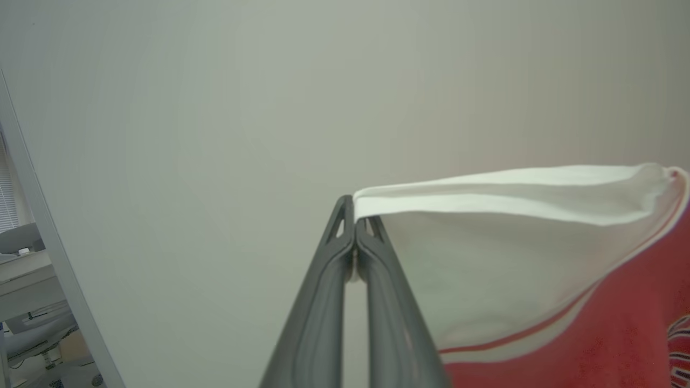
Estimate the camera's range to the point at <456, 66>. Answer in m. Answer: ~0.289 metres
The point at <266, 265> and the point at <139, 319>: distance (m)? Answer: ~0.175 metres
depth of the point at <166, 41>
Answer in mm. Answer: ~272 millimetres
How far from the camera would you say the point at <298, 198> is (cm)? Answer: ~28.0 centimetres
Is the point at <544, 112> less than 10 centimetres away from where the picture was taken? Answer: no
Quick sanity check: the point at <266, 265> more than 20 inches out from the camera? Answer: no
